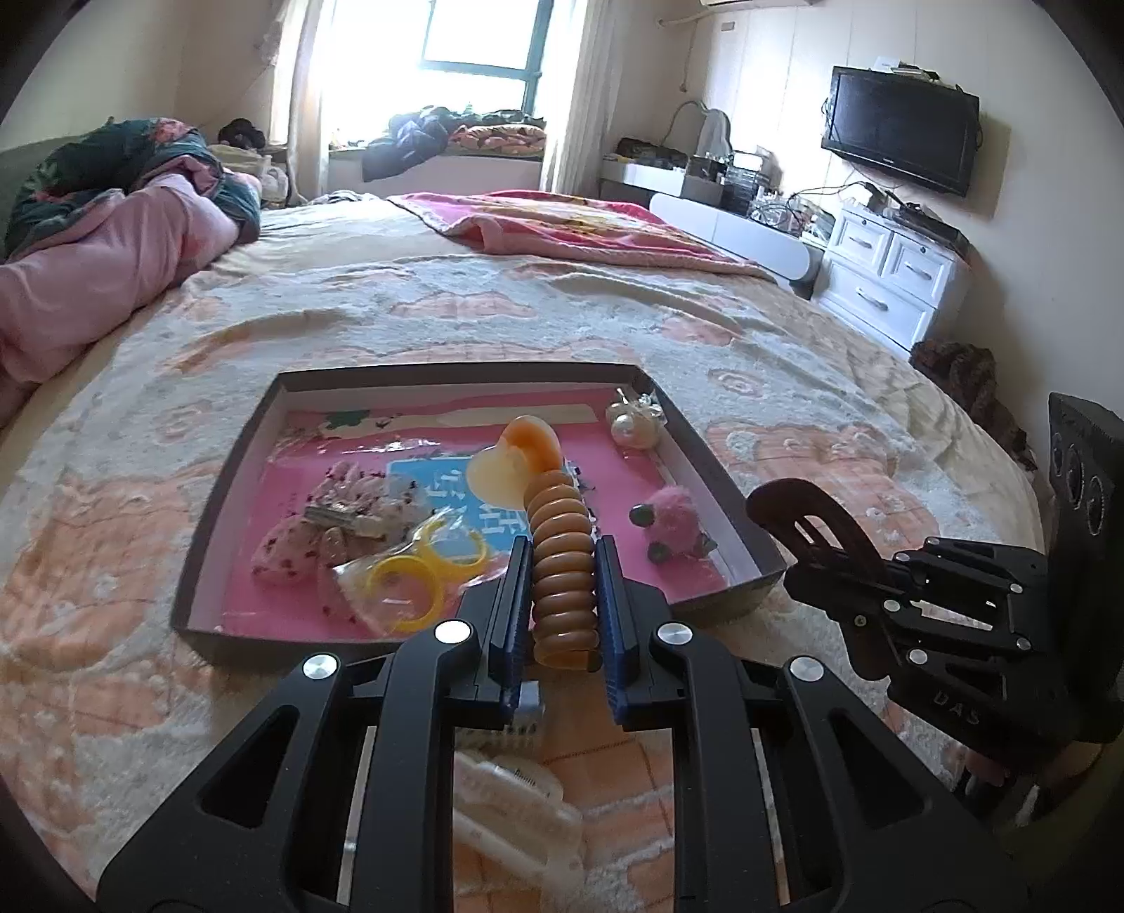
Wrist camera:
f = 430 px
**In a 1x2 grid whose cells are indexed by increasing x, which cell contains the pink-white bow, column 0 or column 1? Return JSON.**
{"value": "column 0"}

**To swap the places of the pink fluffy clip and the pink-white bow, which way in the image must the pink fluffy clip move, left or right? Return JSON.**
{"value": "left"}

